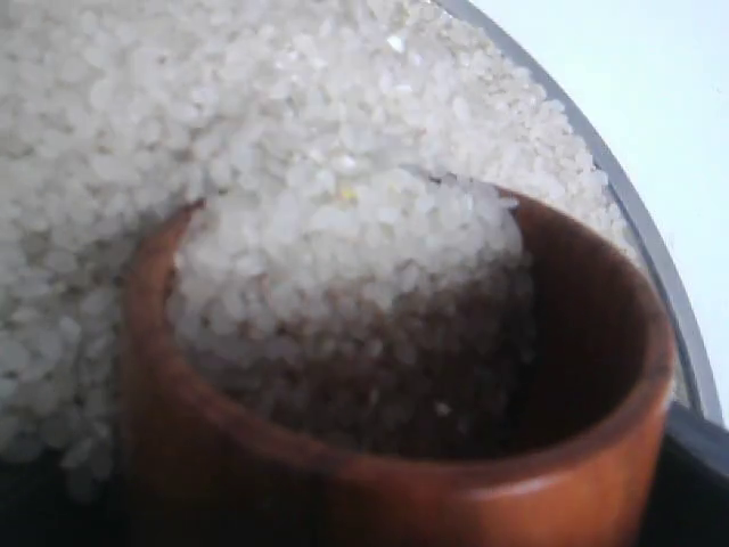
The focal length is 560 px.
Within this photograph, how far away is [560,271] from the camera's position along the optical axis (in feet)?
0.328

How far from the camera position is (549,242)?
0.332 feet

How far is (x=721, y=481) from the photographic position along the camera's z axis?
2.77 inches

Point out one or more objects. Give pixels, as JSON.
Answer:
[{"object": "rice", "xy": [228, 138]}, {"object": "wooden cup", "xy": [478, 497]}]

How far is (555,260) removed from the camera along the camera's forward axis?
10.1cm

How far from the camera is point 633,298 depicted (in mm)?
87
